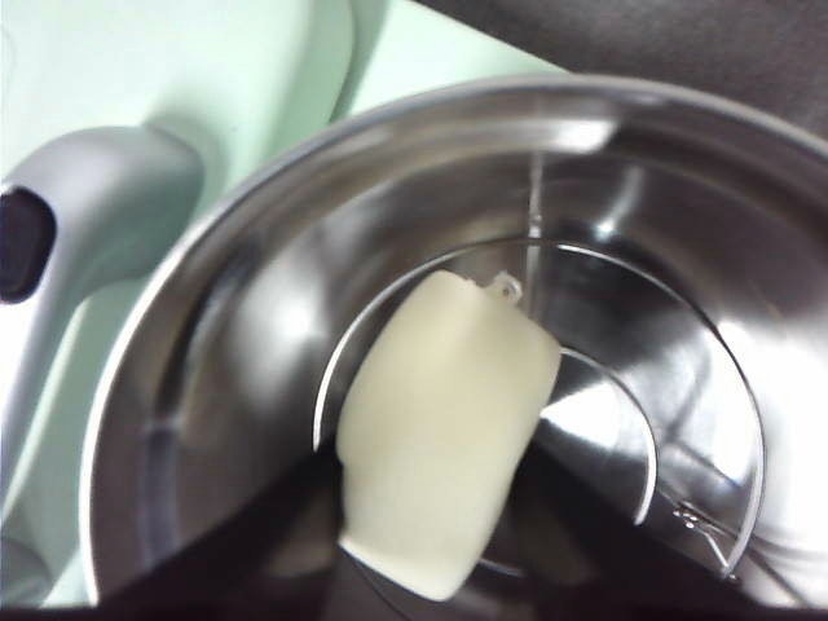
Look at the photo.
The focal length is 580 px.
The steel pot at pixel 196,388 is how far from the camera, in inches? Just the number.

4.5

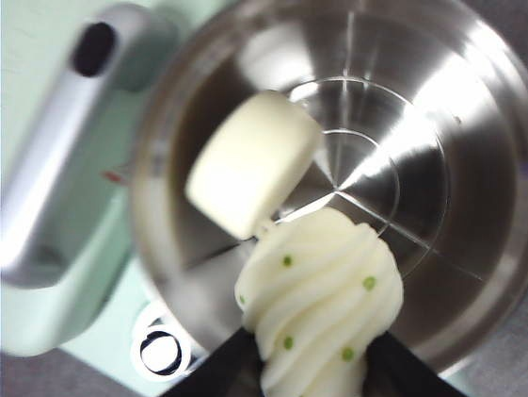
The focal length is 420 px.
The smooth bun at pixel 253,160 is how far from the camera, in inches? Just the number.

6.5

